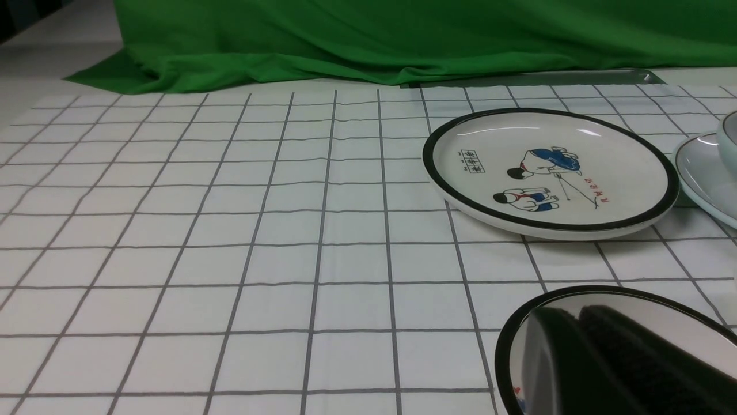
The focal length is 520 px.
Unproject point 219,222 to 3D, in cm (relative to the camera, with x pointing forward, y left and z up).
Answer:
(37.8, 11.0, -0.7)

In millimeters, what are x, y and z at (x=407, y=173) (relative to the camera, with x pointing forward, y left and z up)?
(431, -31, 34)

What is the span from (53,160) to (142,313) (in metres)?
0.23

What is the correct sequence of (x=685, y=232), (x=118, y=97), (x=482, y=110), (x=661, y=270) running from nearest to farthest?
(x=661, y=270), (x=685, y=232), (x=482, y=110), (x=118, y=97)

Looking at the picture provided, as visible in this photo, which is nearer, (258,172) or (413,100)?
(258,172)

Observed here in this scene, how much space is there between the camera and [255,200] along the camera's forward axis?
402mm

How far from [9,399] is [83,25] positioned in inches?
27.28

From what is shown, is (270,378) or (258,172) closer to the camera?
(270,378)

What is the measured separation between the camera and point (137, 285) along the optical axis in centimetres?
32.5

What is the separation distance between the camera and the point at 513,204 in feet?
1.26

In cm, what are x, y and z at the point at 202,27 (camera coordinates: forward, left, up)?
(58.2, 18.7, 20.8)

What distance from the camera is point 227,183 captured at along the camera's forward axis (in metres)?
0.42

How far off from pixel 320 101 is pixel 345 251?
0.25 metres

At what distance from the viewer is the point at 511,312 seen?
0.30 meters

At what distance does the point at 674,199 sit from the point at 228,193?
324 millimetres

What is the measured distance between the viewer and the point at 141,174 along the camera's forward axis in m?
0.43

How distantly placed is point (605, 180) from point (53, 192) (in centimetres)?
43.4

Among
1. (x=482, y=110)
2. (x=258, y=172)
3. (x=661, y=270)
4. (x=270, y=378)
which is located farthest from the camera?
(x=482, y=110)

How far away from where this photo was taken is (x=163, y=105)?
1.791 ft

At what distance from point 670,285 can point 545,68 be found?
35.8 centimetres

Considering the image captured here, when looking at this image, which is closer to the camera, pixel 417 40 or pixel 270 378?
pixel 270 378

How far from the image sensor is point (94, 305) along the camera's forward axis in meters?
0.31

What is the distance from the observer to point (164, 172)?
437mm
